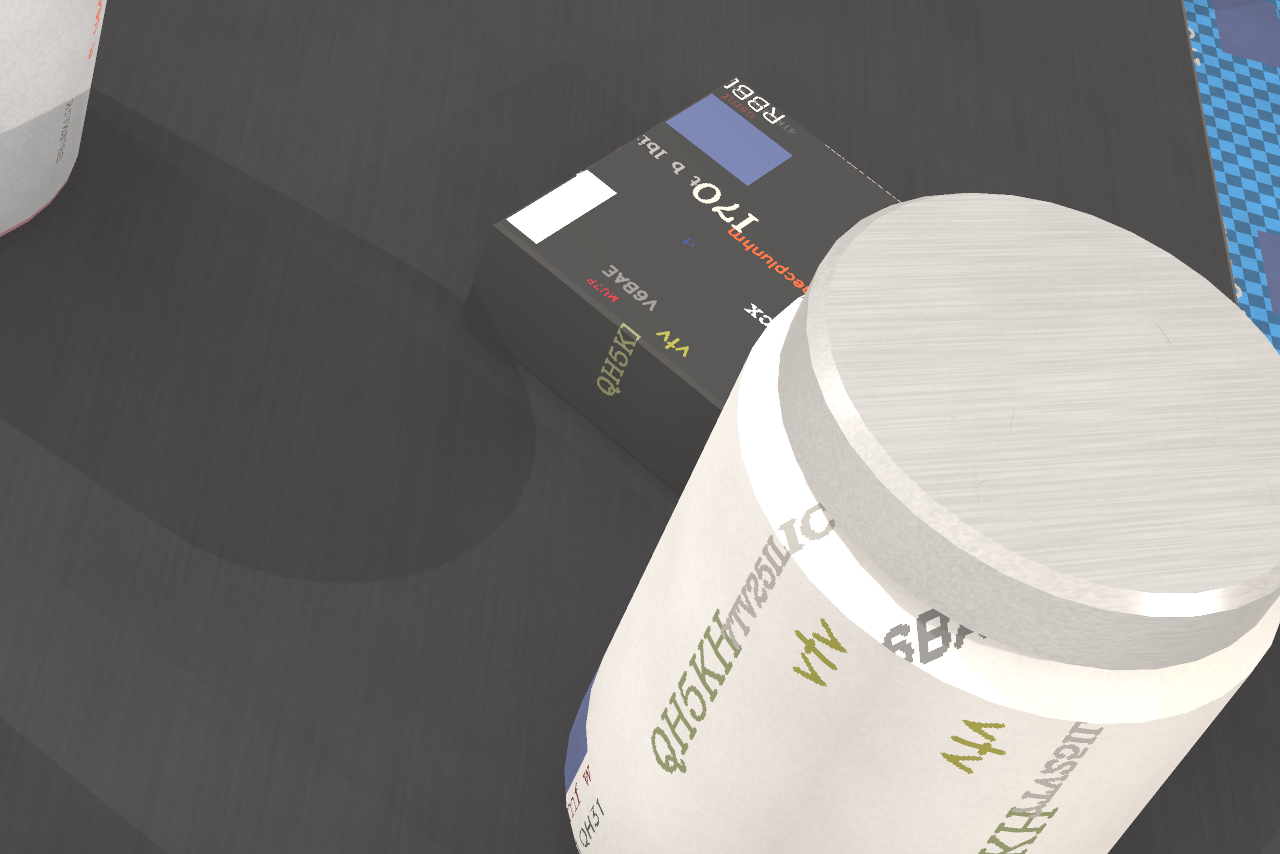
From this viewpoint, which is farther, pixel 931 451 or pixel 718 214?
pixel 718 214

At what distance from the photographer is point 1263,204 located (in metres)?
2.23

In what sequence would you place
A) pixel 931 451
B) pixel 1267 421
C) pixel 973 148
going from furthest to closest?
1. pixel 973 148
2. pixel 1267 421
3. pixel 931 451

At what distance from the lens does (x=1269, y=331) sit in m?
2.11

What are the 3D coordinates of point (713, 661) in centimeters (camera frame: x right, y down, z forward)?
(1.0, 3.1, 33.4)

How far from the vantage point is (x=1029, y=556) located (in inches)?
11.71

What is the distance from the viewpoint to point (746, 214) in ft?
1.51

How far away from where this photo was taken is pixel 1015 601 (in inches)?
11.80

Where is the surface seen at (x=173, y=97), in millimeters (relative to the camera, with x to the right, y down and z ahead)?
(-88, -62, 471)

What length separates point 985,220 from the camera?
0.34 m

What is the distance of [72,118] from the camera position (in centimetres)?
42.7

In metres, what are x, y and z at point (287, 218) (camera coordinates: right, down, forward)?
(-0.065, -0.038, 0.458)

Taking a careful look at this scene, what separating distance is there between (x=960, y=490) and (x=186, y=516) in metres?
0.15

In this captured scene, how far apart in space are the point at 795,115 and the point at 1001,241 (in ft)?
0.63

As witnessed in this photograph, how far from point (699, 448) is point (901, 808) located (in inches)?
4.67

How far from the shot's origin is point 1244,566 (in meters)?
0.31

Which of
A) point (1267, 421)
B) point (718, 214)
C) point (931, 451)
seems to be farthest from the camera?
point (718, 214)

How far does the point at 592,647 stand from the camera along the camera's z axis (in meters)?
0.41

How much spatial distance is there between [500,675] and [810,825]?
0.273 ft

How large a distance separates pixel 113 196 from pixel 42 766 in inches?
4.86

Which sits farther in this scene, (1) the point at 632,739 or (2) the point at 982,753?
(1) the point at 632,739

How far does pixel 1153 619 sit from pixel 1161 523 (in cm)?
1.4
